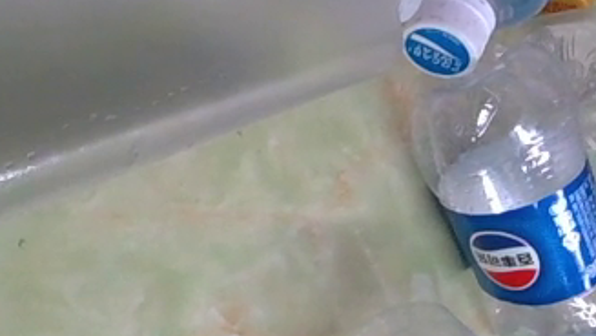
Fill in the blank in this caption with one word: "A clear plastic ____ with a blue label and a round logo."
Bottle

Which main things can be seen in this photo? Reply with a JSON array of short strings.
["clear plastic bottle with a blue label", "white cap with a blue top", "pale green marbled surface", "shiny grey edge"]

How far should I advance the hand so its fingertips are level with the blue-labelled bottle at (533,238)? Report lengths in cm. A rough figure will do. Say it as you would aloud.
twelve centimetres

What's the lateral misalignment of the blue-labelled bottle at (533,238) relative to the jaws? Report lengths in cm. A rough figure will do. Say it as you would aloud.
nine centimetres right

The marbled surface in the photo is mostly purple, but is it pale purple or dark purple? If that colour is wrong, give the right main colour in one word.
Green

